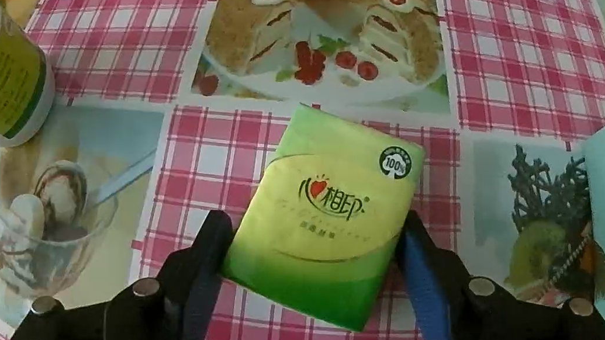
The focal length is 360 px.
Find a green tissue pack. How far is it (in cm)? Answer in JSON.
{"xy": [315, 238], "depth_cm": 10.1}
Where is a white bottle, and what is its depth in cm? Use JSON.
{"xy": [7, 87], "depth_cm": 11.3}
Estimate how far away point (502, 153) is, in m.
0.139
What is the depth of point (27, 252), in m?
0.120
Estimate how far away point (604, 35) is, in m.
0.170
